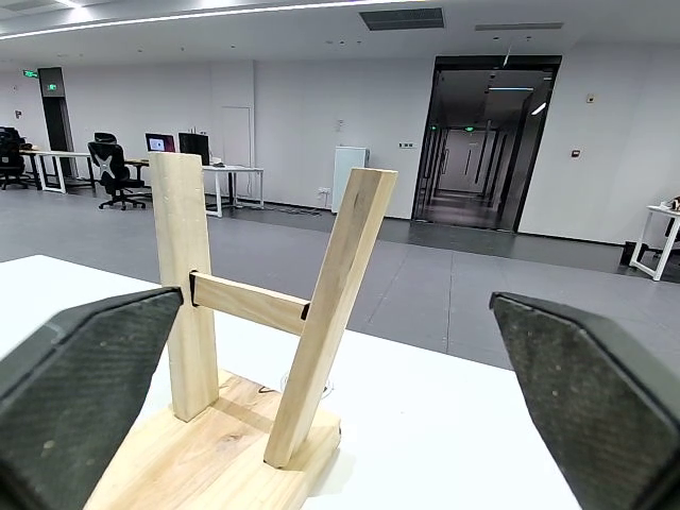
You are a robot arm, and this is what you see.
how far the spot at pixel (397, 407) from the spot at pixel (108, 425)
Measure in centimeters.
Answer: 31.0 centimetres
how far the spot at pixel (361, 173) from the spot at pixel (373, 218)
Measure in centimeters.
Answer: 2.6 centimetres
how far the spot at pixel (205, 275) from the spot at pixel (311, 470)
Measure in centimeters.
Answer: 17.0 centimetres
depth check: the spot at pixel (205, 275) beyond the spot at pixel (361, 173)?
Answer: yes
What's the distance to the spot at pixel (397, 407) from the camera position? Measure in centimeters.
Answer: 33.4 centimetres
